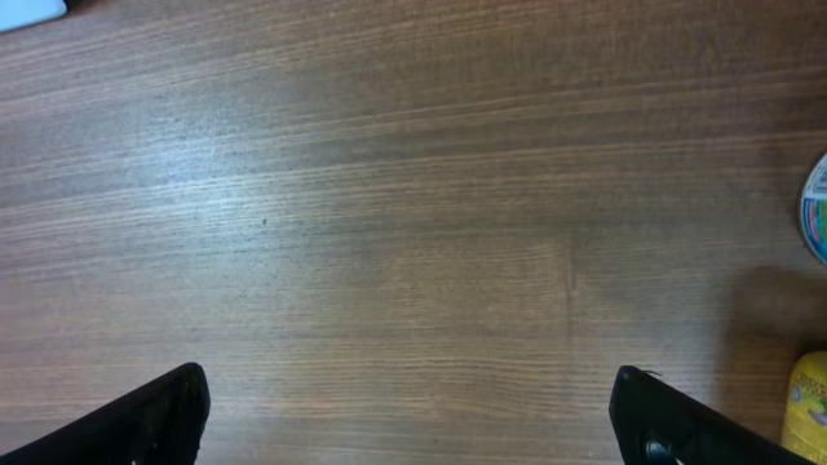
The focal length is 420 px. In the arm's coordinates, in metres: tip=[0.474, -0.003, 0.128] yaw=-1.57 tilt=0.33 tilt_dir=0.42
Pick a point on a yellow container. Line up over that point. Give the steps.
Yellow container: pixel (805, 420)
Where the gripper would land: (445, 263)
Offset right in the image ≈ 0.158 m
Offset up in the image ≈ -0.057 m
Image right, in the arm's axes = (cos(yaw), sin(yaw)) = (cos(-1.57), sin(-1.57)) = (0.001, -1.000)
Image up, in the arm's axes = (-sin(yaw), cos(yaw)) = (1.000, 0.001)
Move = offset right × image right + offset up × image up = 0.158 × (0.001, -1.000) + (-0.057) × (1.000, 0.001) = (-0.057, -0.158) m
Target = tip + move = (0.474, -0.003) + (-0.057, -0.158) = (0.417, -0.161) m
Length of the move = √((-0.057)² + (-0.158)²) = 0.168 m
Lined up already (within 0.02 m)? 0.168 ≥ 0.02, so no
